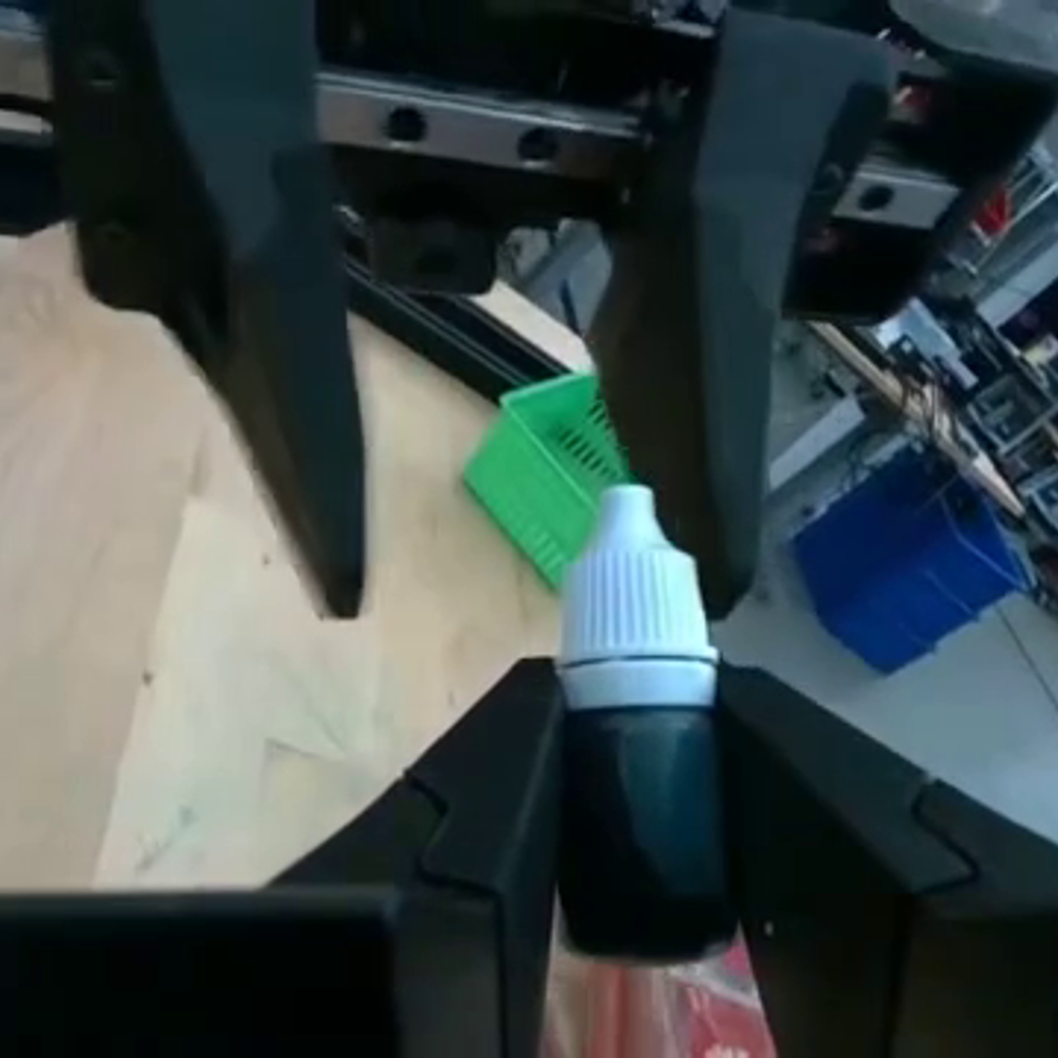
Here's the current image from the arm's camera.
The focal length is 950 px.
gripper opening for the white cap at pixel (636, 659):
15 millimeters.
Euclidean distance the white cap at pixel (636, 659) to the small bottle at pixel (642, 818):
16 millimeters.
